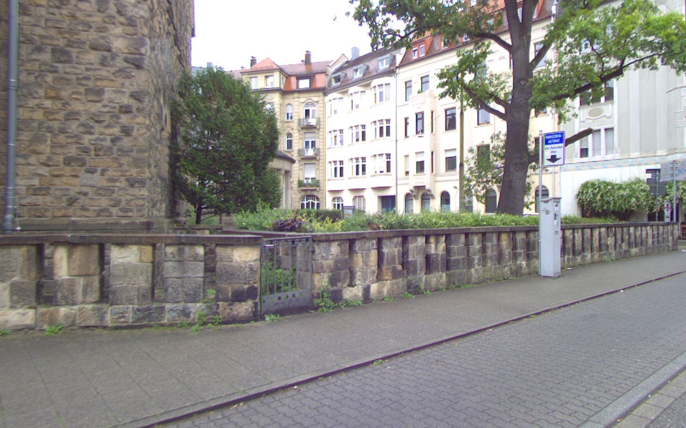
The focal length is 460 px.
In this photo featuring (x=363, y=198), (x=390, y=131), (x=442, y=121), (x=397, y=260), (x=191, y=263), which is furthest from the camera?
(x=363, y=198)

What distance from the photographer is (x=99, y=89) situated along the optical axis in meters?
8.37

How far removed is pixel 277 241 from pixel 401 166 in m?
40.6

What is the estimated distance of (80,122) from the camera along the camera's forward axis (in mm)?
8285

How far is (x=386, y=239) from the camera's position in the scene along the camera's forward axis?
756cm

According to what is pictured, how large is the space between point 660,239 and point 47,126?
1888 centimetres

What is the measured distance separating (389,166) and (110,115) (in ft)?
143

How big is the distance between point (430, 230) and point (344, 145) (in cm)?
4513

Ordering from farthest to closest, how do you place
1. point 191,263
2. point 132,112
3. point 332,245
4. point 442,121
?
point 442,121 → point 132,112 → point 332,245 → point 191,263

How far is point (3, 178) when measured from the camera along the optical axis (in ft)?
26.2

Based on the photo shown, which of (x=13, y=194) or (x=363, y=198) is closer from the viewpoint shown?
(x=13, y=194)

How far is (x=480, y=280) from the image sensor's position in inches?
365

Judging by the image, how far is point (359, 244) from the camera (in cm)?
713

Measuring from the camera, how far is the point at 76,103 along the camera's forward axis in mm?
8292

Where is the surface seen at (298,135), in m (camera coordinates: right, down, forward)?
(-5.42, -9.19, 56.50)

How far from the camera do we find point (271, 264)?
7565mm

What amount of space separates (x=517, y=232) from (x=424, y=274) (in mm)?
3311

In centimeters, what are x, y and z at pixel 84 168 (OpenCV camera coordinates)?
(-465, -78, 833)

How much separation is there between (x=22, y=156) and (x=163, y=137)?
4.36 m

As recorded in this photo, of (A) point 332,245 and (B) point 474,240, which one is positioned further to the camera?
(B) point 474,240

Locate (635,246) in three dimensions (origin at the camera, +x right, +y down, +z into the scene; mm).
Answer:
(9544, 1013, 15013)

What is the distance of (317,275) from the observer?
22.0 feet
